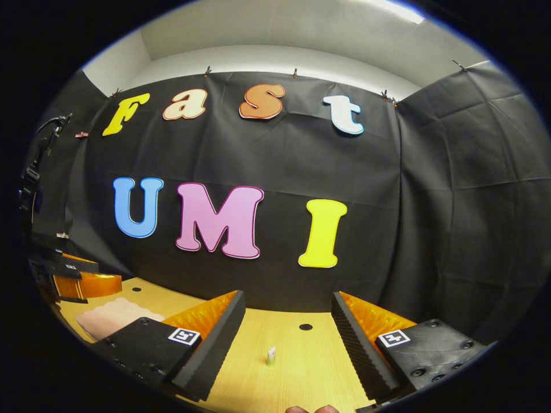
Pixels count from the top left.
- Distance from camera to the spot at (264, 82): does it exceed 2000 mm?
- no
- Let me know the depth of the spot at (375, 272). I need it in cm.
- I'd say 69.3 cm.
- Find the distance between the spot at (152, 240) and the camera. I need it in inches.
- Roughly 27.8 in from the viewpoint.
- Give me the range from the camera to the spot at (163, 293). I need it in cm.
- Depth: 71.9 cm.
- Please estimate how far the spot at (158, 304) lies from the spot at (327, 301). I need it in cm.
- About 79.2 cm, straight-line.
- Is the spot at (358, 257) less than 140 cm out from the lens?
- yes
